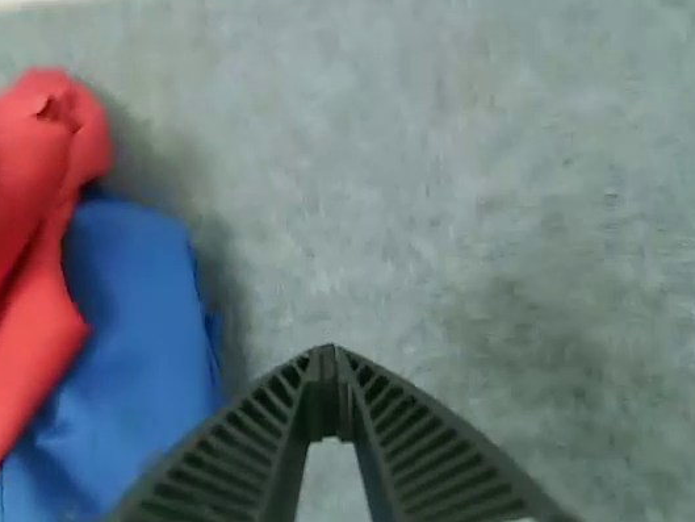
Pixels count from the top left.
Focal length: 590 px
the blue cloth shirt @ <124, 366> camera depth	254 millimeters
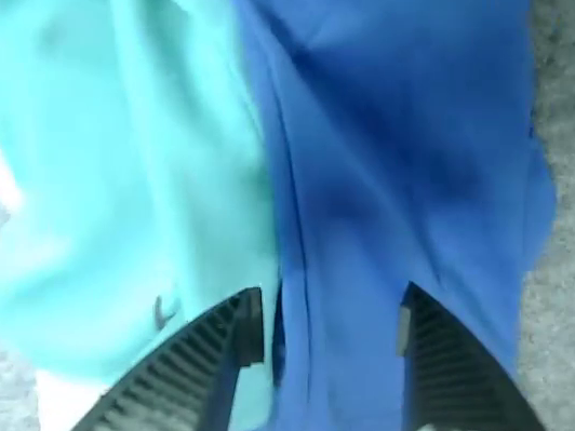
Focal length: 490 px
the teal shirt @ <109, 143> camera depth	126 millimeters
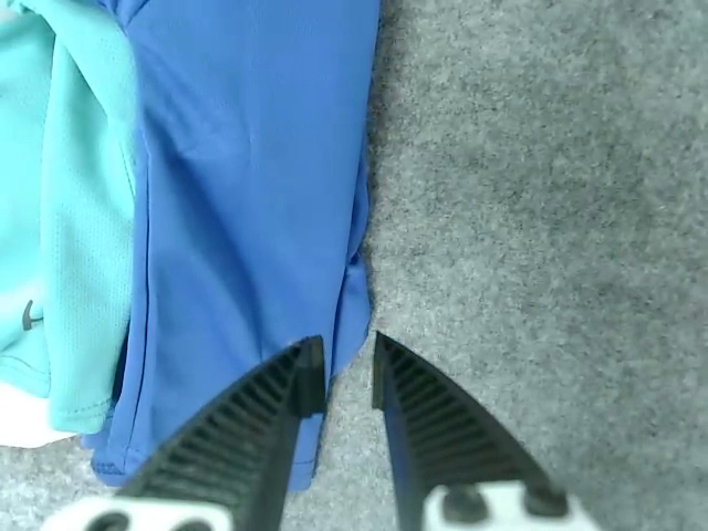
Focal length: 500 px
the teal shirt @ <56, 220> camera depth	165 millimeters
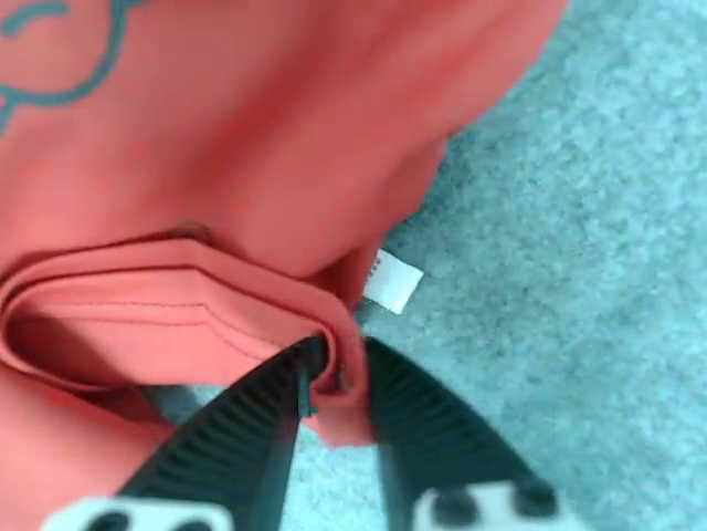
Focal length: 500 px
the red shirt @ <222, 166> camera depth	117 millimeters
